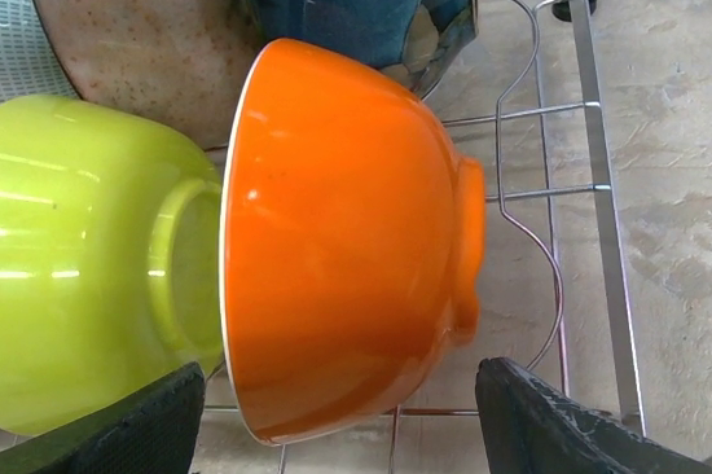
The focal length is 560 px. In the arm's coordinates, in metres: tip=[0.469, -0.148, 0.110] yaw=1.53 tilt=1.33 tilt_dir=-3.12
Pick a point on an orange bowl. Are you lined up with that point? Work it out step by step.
Orange bowl: pixel (352, 194)
Where the gripper would land if lowered straight down: (349, 371)
Offset right in the picture ≈ 0.012 m
Offset up in the picture ≈ 0.028 m
Picture right, in the arm's axes = (cos(yaw), sin(yaw)) = (cos(1.53), sin(1.53)) = (0.041, 0.999)
Picture up, in the arm's axes = (-sin(yaw), cos(yaw)) = (-0.999, 0.041)
Move = offset right * picture right + offset up * picture up = 0.012 * (0.041, 0.999) + 0.028 * (-0.999, 0.041) = (-0.027, 0.013) m
New position = tip + move = (0.469, -0.148) + (-0.027, 0.013) = (0.442, -0.135) m
Length of the move = sqrt((-0.027)^2 + 0.013^2) = 0.030 m
Lined up (within 0.02 m)? 0.030 >= 0.02, so no
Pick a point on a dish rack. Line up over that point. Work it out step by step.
Dish rack: pixel (597, 188)
Where the gripper would land if lowered straight down: (349, 371)
Offset right in the picture ≈ 0.091 m
Offset up in the picture ≈ 0.110 m
Picture right, in the arm's axes = (cos(yaw), sin(yaw)) = (cos(1.53), sin(1.53)) = (0.041, 0.999)
Picture up, in the arm's axes = (-sin(yaw), cos(yaw)) = (-0.999, 0.041)
Move = offset right * picture right + offset up * picture up = 0.091 * (0.041, 0.999) + 0.110 * (-0.999, 0.041) = (-0.106, 0.095) m
New position = tip + move = (0.469, -0.148) + (-0.106, 0.095) = (0.363, -0.053) m
Length of the move = sqrt((-0.106)^2 + 0.095^2) = 0.142 m
Already lined up (within 0.02 m)? 0.142 >= 0.02, so no
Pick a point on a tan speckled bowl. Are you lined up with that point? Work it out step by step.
Tan speckled bowl: pixel (154, 35)
Where the gripper would land if lowered straight down: (349, 371)
Offset right in the picture ≈ -0.056 m
Offset up in the picture ≈ 0.102 m
Picture right, in the arm's axes = (cos(yaw), sin(yaw)) = (cos(1.53), sin(1.53)) = (0.041, 0.999)
Picture up, in the arm's axes = (-sin(yaw), cos(yaw)) = (-0.999, 0.041)
Move = offset right * picture right + offset up * picture up = -0.056 * (0.041, 0.999) + 0.102 * (-0.999, 0.041) = (-0.104, -0.052) m
New position = tip + move = (0.469, -0.148) + (-0.104, -0.052) = (0.365, -0.200) m
Length of the move = sqrt((-0.104)^2 + (-0.052)^2) = 0.116 m
Lined up (within 0.02 m)? 0.116 >= 0.02, so no
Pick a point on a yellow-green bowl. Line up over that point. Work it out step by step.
Yellow-green bowl: pixel (66, 246)
Where the gripper would land if lowered straight down: (349, 371)
Offset right in the picture ≈ -0.062 m
Offset up in the picture ≈ 0.023 m
Picture right, in the arm's axes = (cos(yaw), sin(yaw)) = (cos(1.53), sin(1.53)) = (0.041, 0.999)
Picture up, in the arm's axes = (-sin(yaw), cos(yaw)) = (-0.999, 0.041)
Move = offset right * picture right + offset up * picture up = -0.062 * (0.041, 0.999) + 0.023 * (-0.999, 0.041) = (-0.026, -0.061) m
New position = tip + move = (0.469, -0.148) + (-0.026, -0.061) = (0.443, -0.209) m
Length of the move = sqrt((-0.026)^2 + (-0.061)^2) = 0.066 m
Already lined up (within 0.02 m)? 0.066 >= 0.02, so no
